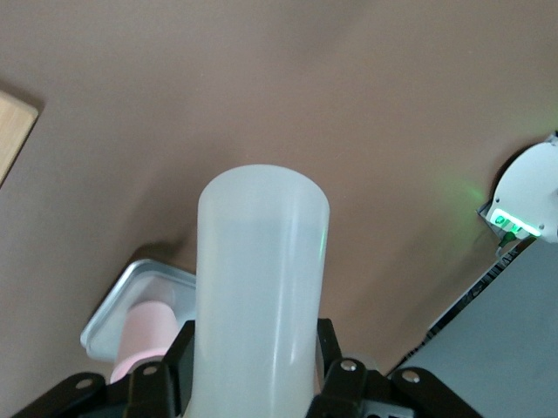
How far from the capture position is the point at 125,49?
0.294m

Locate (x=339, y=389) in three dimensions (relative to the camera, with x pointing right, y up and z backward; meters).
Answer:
(0.017, -0.053, -0.099)

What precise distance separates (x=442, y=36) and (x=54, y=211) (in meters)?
0.476

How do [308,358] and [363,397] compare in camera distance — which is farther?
[308,358]

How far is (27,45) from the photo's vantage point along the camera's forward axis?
0.269 meters

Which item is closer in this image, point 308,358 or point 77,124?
point 308,358

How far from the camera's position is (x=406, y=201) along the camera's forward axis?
1.725ft

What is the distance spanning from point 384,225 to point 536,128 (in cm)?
29.9

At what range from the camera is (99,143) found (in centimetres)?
32.6

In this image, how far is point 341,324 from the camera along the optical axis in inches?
25.11

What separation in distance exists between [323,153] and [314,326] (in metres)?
0.316

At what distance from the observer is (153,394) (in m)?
0.095

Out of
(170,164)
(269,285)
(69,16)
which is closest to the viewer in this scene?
(269,285)

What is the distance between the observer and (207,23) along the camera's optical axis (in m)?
0.306

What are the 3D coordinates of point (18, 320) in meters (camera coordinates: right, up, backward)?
(-0.309, -0.130, -0.394)

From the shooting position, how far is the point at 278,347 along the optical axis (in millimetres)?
119

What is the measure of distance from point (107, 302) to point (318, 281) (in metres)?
0.348

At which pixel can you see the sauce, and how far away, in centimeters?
[261, 295], 12.0 centimeters
